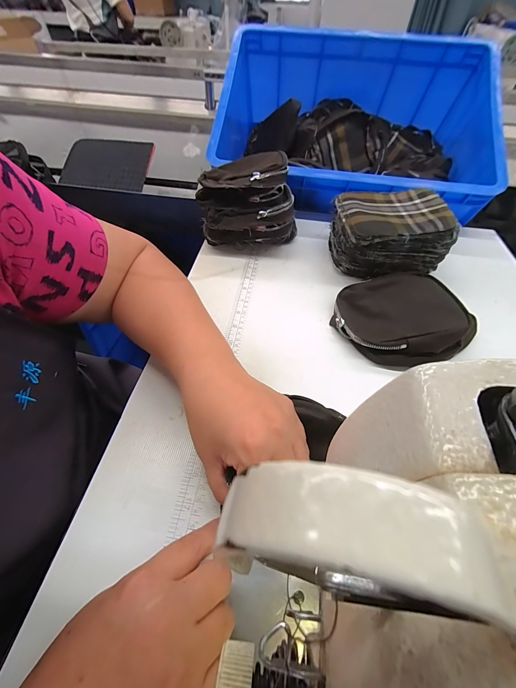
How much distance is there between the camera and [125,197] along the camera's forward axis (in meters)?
0.62

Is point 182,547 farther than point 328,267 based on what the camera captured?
No

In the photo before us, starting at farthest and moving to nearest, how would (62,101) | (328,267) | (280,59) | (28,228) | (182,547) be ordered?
(62,101) → (280,59) → (328,267) → (28,228) → (182,547)

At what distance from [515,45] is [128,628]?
7.781ft

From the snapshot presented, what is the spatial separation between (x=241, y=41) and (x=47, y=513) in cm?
84.4

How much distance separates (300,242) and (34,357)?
0.42 meters

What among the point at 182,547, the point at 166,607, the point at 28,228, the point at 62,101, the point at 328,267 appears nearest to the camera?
the point at 166,607

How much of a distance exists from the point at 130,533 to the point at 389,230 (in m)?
0.44

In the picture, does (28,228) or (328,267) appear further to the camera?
(328,267)

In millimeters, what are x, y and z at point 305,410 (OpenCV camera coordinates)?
(44, 61, 268)

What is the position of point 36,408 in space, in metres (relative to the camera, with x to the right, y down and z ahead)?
(-0.183, 0.054, 0.239)

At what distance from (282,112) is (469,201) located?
17.43 inches

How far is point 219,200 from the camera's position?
1.468ft

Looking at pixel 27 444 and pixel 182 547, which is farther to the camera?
pixel 27 444

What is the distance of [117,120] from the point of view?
84.7cm

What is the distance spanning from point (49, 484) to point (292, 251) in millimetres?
436

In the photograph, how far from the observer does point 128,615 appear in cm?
14.6

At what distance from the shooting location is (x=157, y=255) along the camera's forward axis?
14.00 inches

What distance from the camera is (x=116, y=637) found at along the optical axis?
0.465 feet

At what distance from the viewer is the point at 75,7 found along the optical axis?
4.811 ft

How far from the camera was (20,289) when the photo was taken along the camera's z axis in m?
0.23

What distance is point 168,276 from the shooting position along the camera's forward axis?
0.34m

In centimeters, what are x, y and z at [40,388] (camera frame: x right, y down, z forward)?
(-18.4, 3.8, 24.4)
